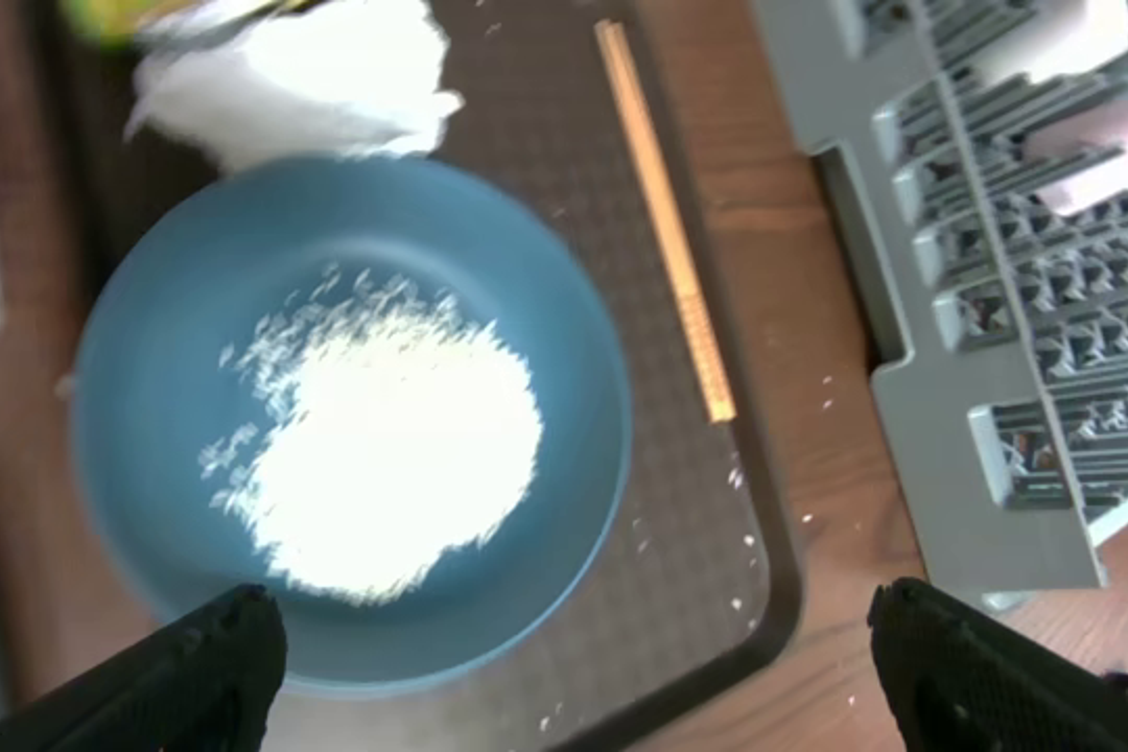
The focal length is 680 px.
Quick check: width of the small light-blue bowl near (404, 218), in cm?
20.0 cm
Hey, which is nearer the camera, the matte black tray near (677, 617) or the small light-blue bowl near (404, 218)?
the small light-blue bowl
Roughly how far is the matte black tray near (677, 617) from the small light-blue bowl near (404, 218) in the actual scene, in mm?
236 mm
